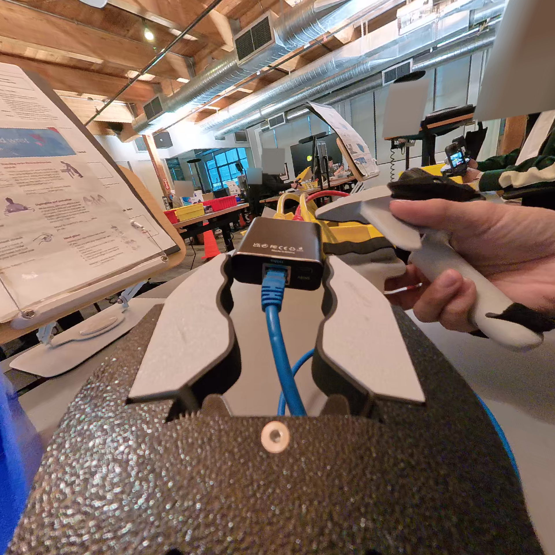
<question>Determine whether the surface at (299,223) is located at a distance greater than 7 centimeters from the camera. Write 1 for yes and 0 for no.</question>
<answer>1</answer>
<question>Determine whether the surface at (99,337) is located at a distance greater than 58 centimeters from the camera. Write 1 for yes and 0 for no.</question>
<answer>0</answer>
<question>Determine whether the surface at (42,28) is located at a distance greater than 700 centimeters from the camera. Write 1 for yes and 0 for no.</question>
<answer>0</answer>
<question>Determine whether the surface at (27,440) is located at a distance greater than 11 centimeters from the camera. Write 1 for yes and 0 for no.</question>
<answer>1</answer>
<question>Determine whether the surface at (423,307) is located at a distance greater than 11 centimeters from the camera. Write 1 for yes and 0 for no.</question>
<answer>1</answer>
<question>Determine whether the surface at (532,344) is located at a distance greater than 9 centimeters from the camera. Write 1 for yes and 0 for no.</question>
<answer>1</answer>
